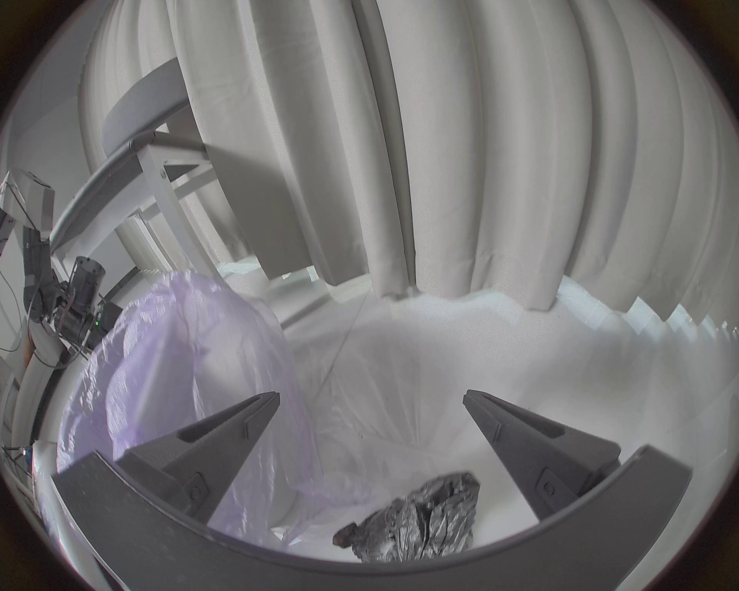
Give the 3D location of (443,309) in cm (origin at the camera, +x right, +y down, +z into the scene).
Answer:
(14.8, 2.7, 38.0)

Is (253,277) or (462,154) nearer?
(462,154)

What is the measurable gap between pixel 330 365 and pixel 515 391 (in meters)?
0.302

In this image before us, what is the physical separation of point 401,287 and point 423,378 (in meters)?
0.171

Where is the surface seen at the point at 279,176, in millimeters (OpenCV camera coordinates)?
(-205, -276, 392)

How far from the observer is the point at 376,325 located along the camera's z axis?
389 millimetres

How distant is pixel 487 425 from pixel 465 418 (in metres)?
0.209

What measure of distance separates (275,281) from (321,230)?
1.035 ft

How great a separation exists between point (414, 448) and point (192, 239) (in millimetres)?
448

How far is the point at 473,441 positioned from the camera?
0.202 m

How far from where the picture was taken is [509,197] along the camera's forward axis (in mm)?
233

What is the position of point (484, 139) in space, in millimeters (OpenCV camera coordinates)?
(151, -203, 192)

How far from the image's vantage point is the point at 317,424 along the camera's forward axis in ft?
0.865

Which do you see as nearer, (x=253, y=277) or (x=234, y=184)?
(x=234, y=184)

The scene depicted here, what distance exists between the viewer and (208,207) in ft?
1.870

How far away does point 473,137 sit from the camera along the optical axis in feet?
0.612

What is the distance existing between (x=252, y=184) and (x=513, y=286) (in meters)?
0.592

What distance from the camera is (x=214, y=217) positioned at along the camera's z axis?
598 millimetres

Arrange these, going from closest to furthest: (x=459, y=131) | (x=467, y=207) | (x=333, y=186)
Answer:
(x=459, y=131)
(x=467, y=207)
(x=333, y=186)

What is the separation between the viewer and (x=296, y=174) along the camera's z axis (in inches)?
11.76

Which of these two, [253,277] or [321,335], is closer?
[321,335]

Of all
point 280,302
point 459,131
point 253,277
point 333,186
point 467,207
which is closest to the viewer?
point 459,131

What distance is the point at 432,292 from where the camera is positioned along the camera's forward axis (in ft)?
1.224
